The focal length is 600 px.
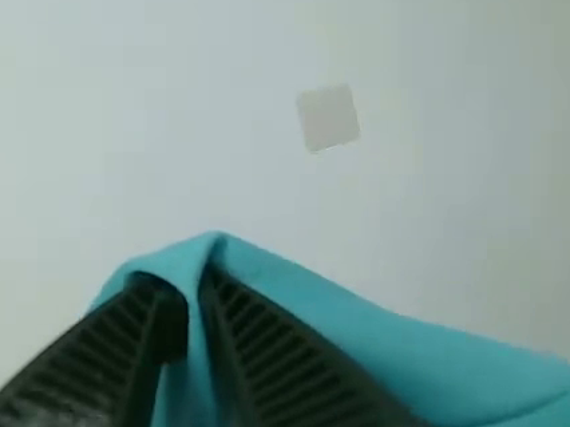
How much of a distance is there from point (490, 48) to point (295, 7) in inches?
8.13

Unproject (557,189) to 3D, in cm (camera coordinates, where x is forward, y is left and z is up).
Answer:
(65.1, -27.8, 2.6)

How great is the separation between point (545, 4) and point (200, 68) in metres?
0.36

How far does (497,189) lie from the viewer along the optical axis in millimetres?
627

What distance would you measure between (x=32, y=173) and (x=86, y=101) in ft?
0.24

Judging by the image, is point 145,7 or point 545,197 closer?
point 145,7

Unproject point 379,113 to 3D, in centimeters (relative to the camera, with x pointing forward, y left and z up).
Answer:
(57.2, -8.8, 9.4)

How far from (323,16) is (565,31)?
0.867ft

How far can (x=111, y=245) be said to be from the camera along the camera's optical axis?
0.50 metres

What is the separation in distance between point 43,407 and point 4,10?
1.480 feet

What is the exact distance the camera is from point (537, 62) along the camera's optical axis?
62.6 cm

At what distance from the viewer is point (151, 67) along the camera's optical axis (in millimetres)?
493

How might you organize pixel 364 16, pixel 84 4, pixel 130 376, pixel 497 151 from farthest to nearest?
pixel 497 151 → pixel 364 16 → pixel 84 4 → pixel 130 376

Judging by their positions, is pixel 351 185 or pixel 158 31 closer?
pixel 158 31

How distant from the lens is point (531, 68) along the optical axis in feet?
2.05

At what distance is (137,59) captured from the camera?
489 mm

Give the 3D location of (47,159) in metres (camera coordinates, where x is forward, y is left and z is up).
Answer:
(0.478, 0.194, 0.043)

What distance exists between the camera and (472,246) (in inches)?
24.63

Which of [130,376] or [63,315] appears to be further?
[63,315]

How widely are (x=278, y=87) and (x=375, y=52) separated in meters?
0.10

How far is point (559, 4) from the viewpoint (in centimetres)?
62.7

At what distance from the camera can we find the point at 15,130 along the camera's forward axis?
1.536ft

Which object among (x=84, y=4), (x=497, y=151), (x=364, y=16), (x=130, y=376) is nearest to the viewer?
(x=130, y=376)
